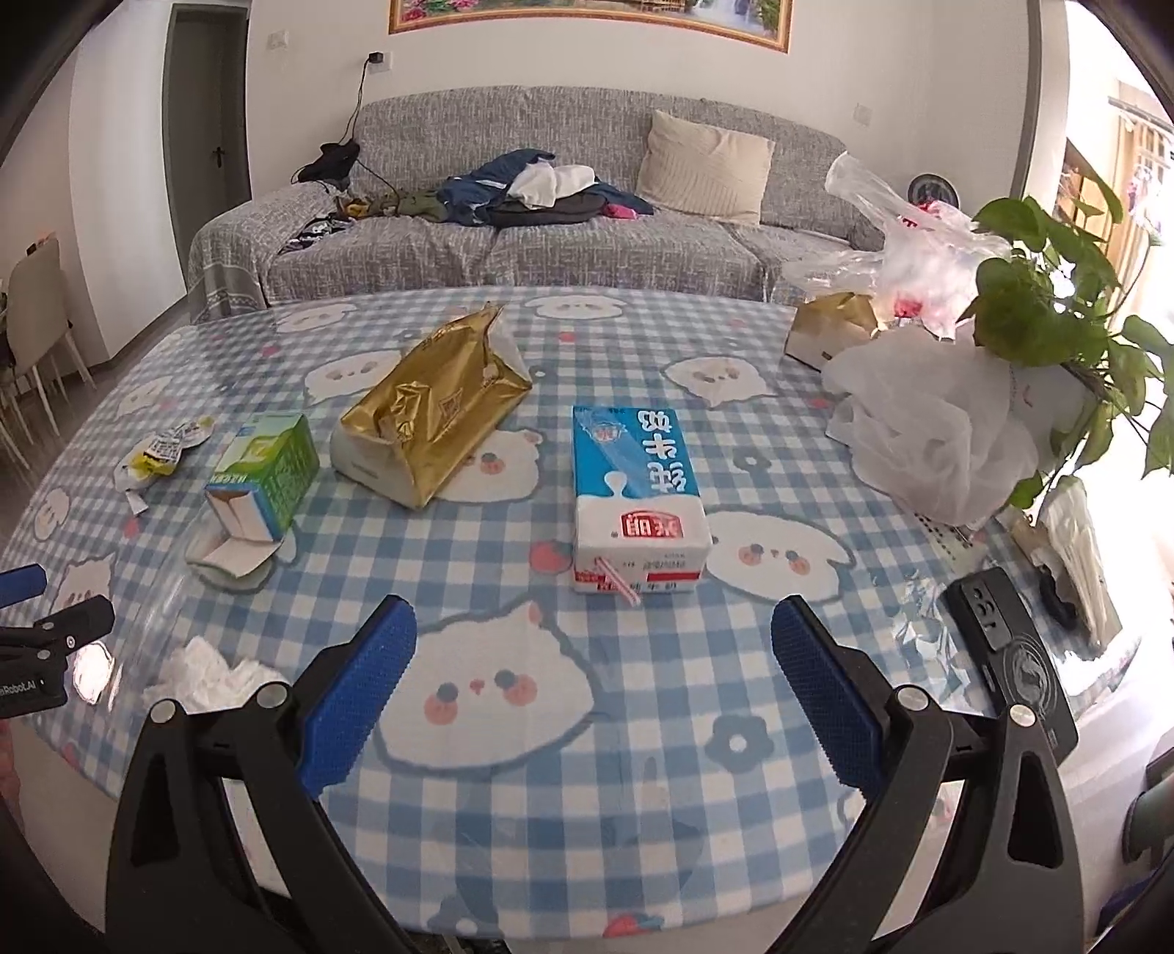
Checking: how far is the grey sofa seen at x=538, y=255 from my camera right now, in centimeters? 93.6 centimeters
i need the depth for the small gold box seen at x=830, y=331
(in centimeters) 41.0 centimeters
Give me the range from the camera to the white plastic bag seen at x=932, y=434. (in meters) 0.294 meters
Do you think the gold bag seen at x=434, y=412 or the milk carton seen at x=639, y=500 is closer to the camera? the milk carton
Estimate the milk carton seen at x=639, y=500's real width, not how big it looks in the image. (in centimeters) 6.3 centimeters
